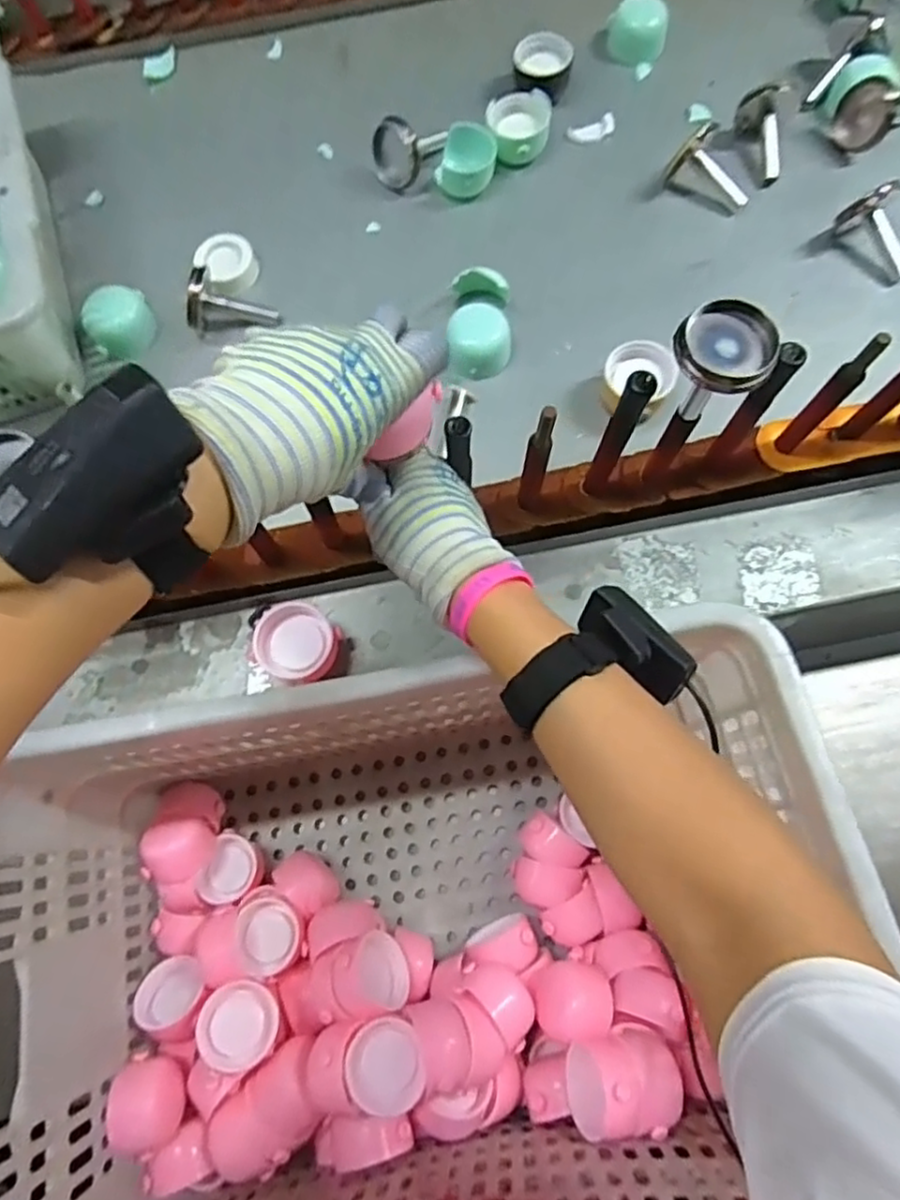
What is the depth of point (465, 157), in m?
0.632
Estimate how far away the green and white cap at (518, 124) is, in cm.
65.7
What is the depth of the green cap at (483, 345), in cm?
59.0
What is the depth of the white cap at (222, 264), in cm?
64.2
